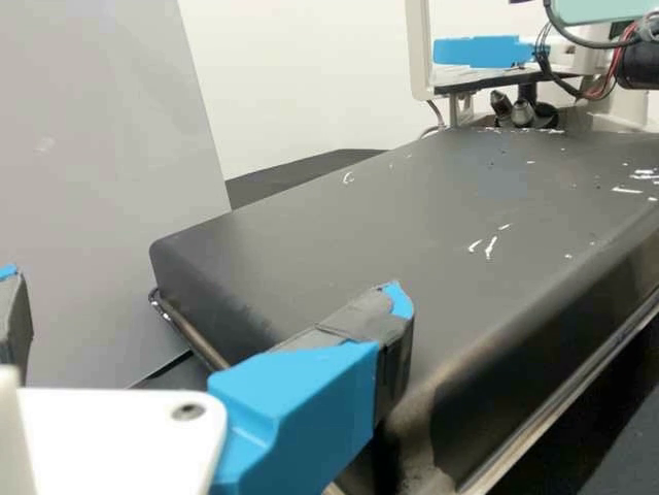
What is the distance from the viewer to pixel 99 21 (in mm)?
327

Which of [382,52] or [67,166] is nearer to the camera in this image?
[67,166]

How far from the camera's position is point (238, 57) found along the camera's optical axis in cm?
109.6

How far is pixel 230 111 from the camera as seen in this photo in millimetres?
1121

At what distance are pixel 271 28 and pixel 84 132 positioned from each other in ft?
2.96

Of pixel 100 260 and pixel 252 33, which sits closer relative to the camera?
pixel 100 260

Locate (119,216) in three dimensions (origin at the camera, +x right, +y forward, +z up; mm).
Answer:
(-159, 357, 25)

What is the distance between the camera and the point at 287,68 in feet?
3.80

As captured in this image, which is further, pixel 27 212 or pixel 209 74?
pixel 209 74

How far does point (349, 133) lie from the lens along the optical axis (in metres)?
1.27

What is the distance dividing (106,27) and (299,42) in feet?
2.96

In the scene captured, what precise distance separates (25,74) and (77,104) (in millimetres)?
34

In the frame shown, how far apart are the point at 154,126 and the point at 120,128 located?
0.03 meters

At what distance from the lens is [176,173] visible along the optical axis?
381 mm

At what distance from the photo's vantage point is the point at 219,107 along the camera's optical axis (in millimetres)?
1105

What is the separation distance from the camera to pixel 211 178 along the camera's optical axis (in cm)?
40.2

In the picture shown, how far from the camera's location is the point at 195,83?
0.38 metres

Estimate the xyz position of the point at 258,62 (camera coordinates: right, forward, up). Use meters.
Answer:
(-0.164, 1.123, 0.450)

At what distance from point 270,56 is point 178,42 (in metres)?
0.82

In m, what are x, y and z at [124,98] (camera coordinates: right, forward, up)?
(-0.151, 0.346, 0.111)

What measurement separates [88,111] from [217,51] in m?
0.82
